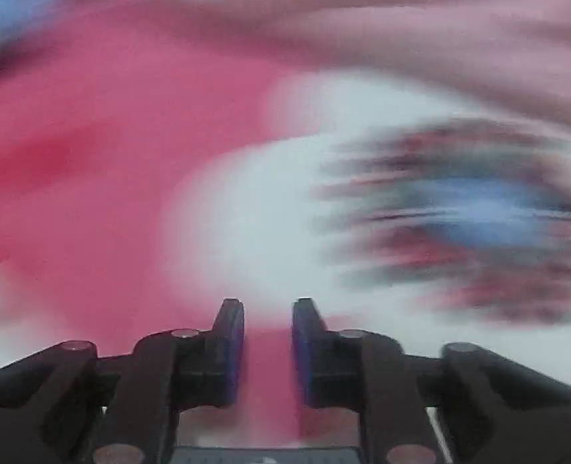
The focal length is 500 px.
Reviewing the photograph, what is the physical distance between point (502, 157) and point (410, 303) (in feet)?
0.33

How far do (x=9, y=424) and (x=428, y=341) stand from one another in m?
0.14

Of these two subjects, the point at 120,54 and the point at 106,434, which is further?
the point at 120,54

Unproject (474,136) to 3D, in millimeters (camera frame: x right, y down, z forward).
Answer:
(98, -48, 241)

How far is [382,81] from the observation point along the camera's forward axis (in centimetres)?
27.6

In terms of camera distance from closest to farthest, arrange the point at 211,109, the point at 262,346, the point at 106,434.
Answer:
1. the point at 106,434
2. the point at 262,346
3. the point at 211,109

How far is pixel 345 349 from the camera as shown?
0.344 ft

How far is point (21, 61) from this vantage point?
0.35 meters

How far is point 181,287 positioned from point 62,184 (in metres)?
0.10

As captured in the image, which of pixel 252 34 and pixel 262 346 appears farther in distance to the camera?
pixel 252 34

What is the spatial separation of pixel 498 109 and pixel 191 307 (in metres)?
0.19

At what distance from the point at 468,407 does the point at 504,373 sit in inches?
0.52

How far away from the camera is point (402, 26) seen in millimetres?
260

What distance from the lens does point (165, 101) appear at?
28.3 centimetres

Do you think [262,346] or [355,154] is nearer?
[262,346]

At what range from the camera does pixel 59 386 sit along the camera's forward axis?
2.99 inches

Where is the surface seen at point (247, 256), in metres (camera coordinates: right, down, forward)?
(-0.015, 0.010, 0.205)

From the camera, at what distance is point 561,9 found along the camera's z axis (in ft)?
0.73

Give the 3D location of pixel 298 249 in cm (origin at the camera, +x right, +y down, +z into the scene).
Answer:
(0.5, 0.7, 20.5)

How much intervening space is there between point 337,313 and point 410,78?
159 millimetres

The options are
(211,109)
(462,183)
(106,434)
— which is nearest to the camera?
(106,434)

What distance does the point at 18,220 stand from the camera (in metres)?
0.23

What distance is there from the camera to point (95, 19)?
0.38 m
